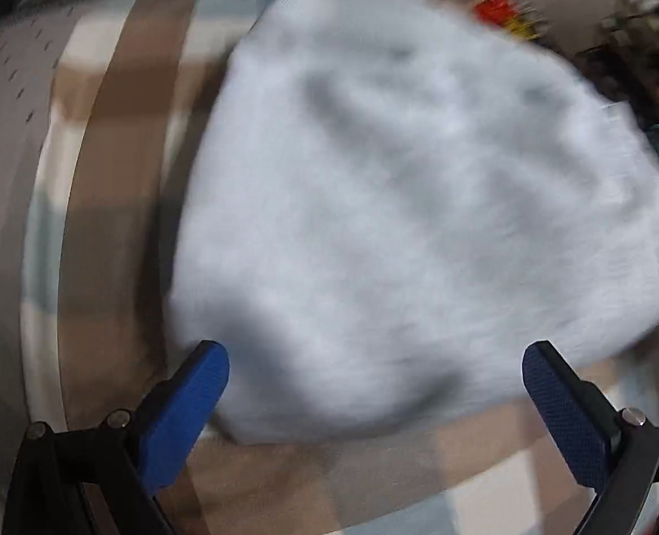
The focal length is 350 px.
Depth estimate for the point at (597, 442), please. Roughly 54 mm
Depth order question: does the point at (635, 433) come after the point at (188, 386) going away from the camera? Write 1 for yes and 0 for no. 0
Quick one: depth of the point at (156, 411)? Roughly 74 mm
distance from camera to the point at (607, 414)? Roughly 58 mm
